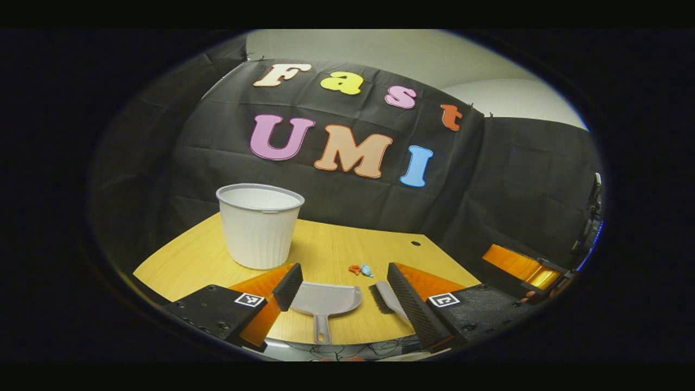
[request] Which lies at the greater depth: point (432, 288) or point (455, 292)?
[reply] It would be point (432, 288).
[request] Estimate the camera's range to point (416, 221). Roughly is fine.
[reply] That's 835 mm.
[request] How much distance separates the camera from point (442, 151)? Roughly is fine.
[reply] The camera is 784 mm from point (442, 151).
